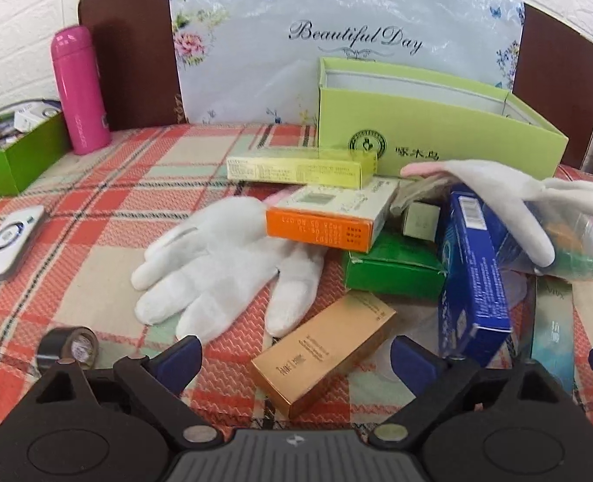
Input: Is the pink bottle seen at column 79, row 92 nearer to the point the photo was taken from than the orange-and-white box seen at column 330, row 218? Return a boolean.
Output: false
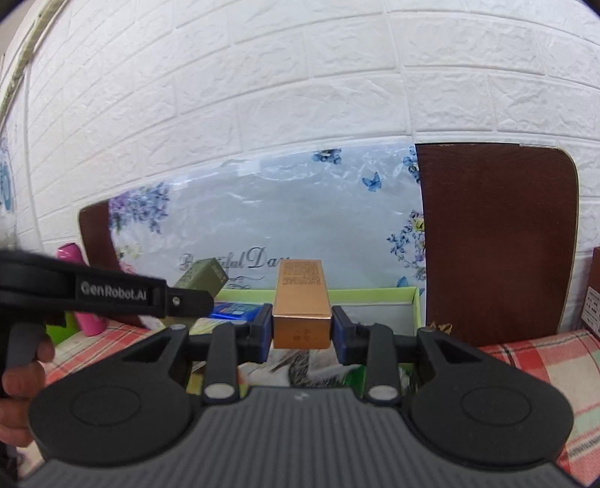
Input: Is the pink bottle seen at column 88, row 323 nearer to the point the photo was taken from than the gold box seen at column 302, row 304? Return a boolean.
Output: false
